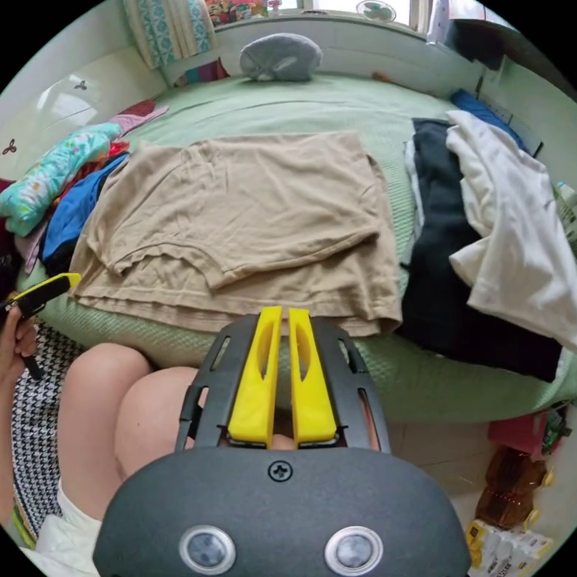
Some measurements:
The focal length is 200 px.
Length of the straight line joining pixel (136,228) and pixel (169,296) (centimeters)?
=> about 16.7 cm
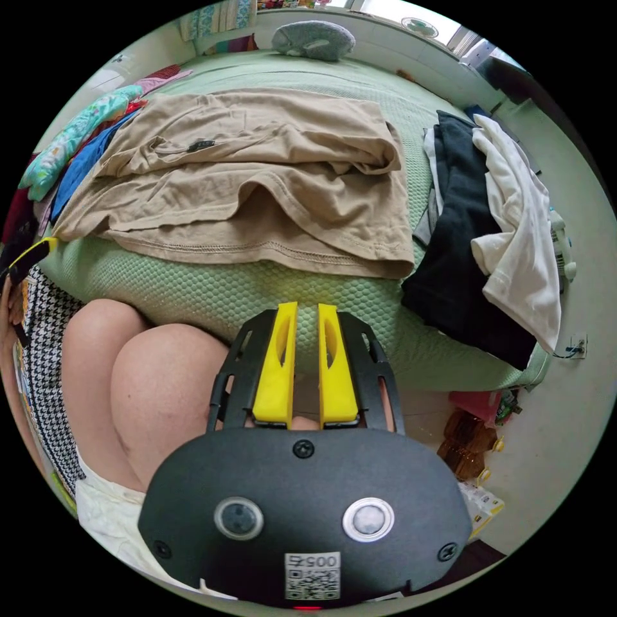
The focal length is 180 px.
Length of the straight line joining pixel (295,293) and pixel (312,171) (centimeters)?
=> about 14.3 cm
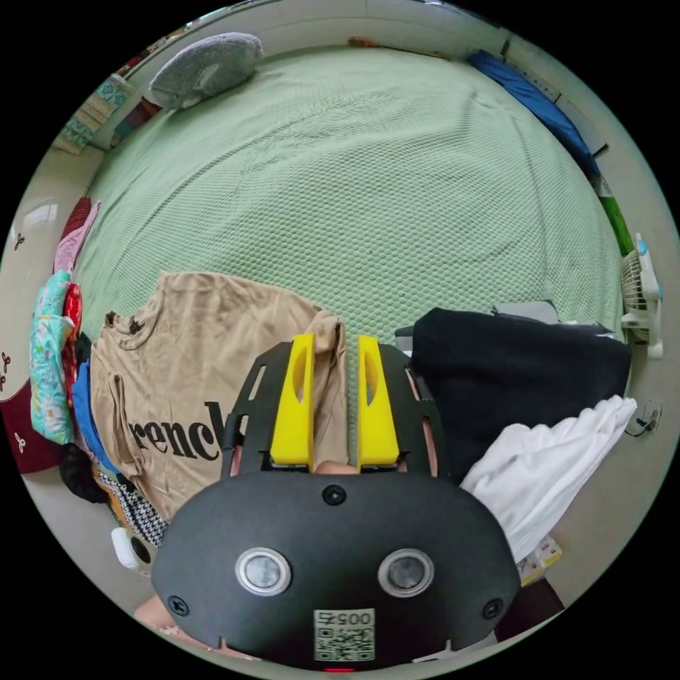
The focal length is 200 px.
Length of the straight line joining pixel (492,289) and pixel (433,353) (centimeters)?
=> about 14.3 cm
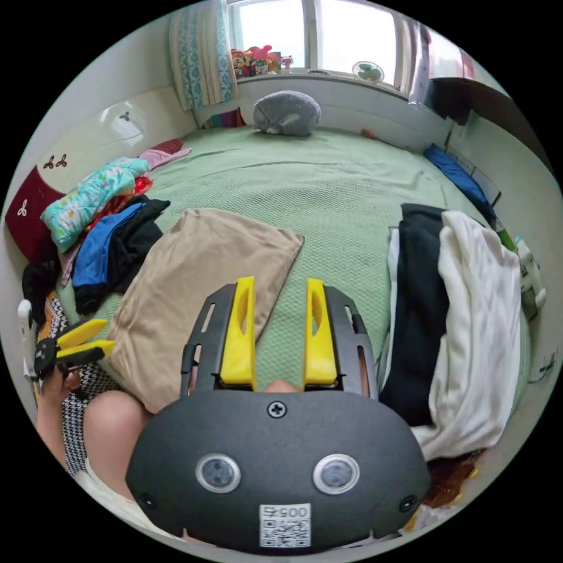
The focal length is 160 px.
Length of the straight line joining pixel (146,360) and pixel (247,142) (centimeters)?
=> about 97.3 cm
